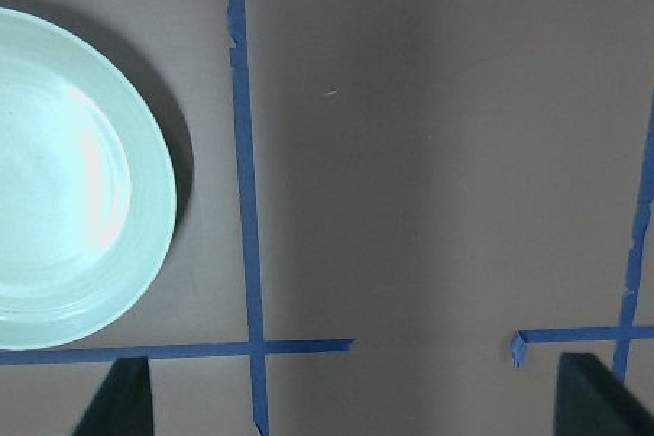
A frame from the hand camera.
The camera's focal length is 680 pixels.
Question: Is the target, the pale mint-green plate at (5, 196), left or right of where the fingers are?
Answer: left

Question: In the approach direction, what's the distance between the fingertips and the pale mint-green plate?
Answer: ~234 mm

